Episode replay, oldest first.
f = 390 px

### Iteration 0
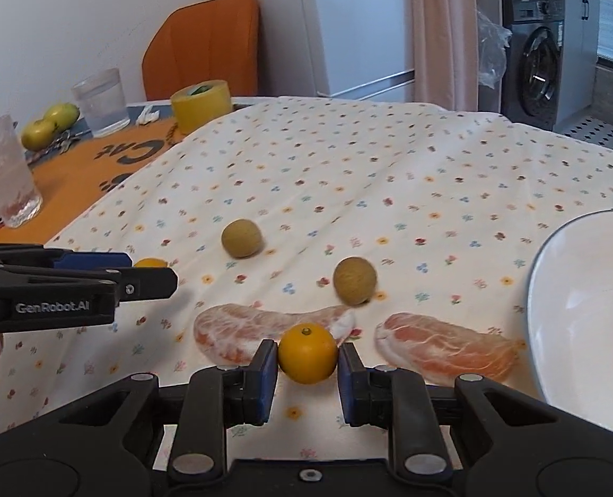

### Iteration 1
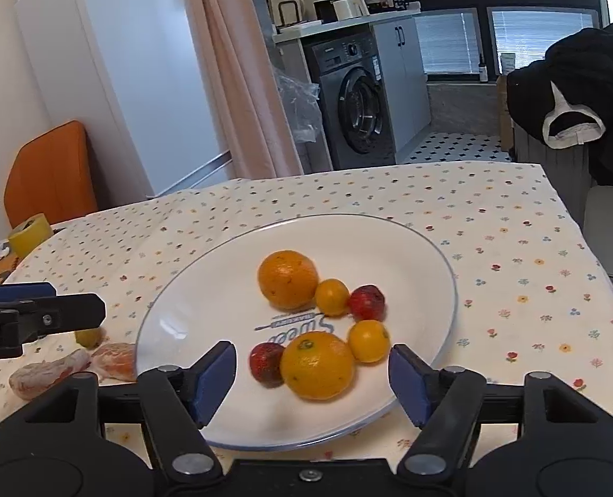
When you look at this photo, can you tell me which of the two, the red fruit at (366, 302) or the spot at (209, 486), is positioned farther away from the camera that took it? red fruit at (366, 302)
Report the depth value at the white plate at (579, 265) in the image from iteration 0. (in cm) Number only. 18.6
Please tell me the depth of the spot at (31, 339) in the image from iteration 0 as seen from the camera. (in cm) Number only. 23.9
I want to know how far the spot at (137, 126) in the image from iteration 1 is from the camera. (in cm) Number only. 97.5
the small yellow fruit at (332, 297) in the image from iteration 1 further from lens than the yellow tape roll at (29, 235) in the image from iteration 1 no
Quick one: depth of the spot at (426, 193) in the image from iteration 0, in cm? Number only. 30.1
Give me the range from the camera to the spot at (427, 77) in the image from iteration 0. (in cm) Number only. 107.2
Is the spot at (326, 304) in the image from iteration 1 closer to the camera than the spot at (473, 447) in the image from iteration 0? no
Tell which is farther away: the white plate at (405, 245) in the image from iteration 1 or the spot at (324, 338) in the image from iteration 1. white plate at (405, 245) in the image from iteration 1
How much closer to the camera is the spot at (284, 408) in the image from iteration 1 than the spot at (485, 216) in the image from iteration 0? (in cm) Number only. 5.9
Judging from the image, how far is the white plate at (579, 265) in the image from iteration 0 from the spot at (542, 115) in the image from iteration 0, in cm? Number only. 182.9
